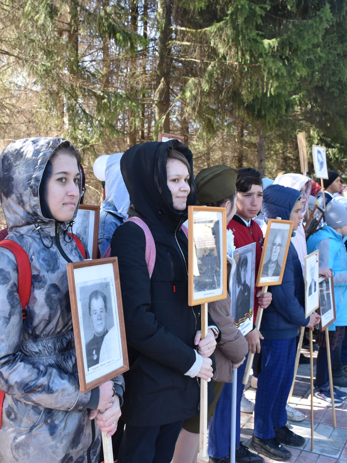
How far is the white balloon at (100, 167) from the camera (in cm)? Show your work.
Edge pixels: (105, 154), (100, 181)
Actual size ≈ 24.8 cm
Size in pixels = √((105 − 100)² + (181 − 154)²) = 27 px
Focal length ≈ 480 px
Distance = focal length × actual size / size in pixels = 480 × 24.8 / 27 = 440.9 cm
